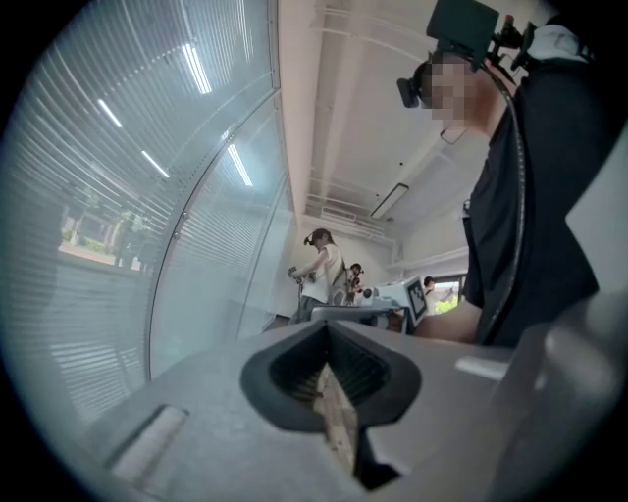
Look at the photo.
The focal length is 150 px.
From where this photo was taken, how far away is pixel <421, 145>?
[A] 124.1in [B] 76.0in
[B]
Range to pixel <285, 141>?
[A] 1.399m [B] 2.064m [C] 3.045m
[A]
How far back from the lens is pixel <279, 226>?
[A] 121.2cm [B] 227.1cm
[B]
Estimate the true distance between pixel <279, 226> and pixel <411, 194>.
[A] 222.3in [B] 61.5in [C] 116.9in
[C]
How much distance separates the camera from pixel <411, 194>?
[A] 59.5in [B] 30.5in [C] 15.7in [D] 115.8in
[D]
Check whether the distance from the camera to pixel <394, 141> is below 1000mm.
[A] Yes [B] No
[B]
